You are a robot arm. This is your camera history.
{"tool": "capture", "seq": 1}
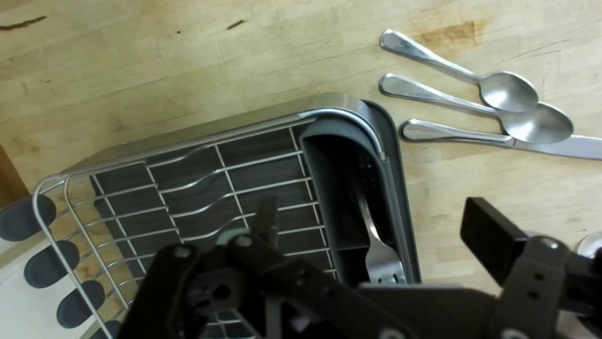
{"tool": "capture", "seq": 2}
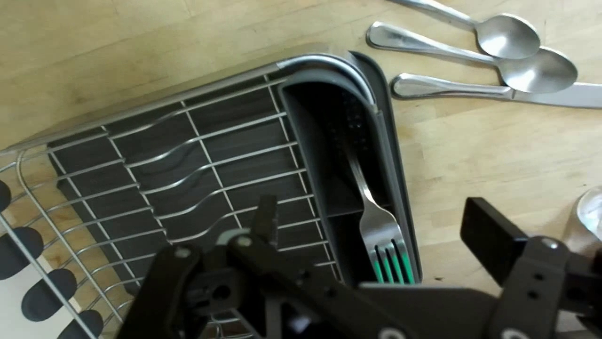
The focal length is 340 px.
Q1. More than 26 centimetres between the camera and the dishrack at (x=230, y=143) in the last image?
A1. Yep.

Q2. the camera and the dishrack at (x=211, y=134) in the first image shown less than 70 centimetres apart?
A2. Yep.

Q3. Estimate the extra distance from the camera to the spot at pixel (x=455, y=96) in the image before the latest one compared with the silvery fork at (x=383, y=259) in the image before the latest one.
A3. 9.3 centimetres behind.

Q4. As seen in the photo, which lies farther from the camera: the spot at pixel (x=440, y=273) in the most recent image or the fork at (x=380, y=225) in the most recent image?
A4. the spot at pixel (x=440, y=273) in the most recent image

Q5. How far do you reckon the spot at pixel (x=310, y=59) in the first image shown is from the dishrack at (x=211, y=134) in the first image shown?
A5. Around 14.7 centimetres.

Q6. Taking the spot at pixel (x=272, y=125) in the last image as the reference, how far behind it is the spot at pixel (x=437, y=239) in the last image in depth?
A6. Close to 9.5 centimetres.

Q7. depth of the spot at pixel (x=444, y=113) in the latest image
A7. It's about 36.1 centimetres away.

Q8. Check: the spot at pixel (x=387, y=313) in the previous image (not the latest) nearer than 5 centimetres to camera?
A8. Nope.

